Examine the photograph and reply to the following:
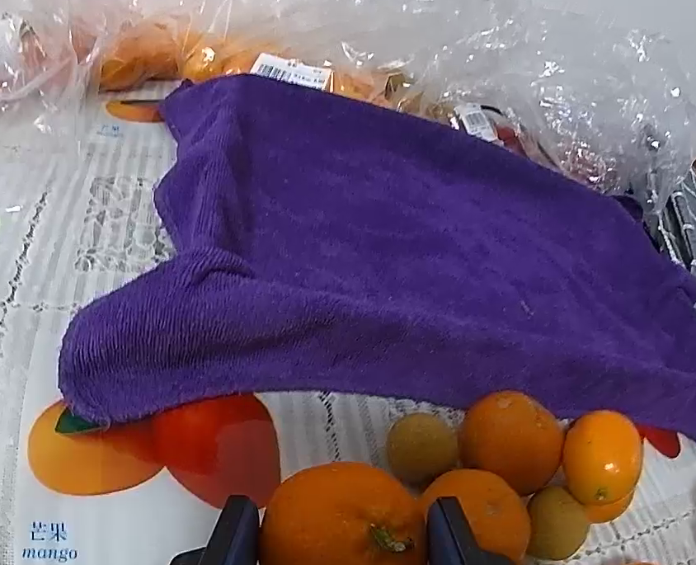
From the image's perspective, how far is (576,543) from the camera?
15.3cm

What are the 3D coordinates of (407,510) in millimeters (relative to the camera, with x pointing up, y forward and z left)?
(-50, 105, -14)

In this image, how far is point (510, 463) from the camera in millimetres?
163

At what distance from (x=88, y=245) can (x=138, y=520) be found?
0.414 feet

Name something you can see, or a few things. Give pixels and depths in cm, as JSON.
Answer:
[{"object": "purple towel", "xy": [401, 279], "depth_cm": 24.8}, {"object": "large orange", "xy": [343, 547], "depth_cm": 9.5}]

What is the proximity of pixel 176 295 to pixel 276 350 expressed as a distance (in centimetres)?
4.1

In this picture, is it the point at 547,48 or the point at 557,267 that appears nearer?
the point at 557,267

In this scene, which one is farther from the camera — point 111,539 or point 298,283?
point 298,283

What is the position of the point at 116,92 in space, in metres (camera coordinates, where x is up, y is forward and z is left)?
(0.142, 0.319, 0.161)

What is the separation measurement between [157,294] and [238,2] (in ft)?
1.003

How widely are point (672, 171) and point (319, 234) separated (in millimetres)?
362

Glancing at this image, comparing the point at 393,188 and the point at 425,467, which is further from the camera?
the point at 393,188

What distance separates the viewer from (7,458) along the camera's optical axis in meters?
0.123

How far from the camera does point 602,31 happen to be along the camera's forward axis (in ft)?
1.152

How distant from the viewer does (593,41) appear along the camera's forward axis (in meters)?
0.364

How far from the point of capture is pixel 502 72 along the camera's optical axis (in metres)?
0.417

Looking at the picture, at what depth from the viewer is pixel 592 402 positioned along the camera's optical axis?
218 mm

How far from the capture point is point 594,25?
356mm
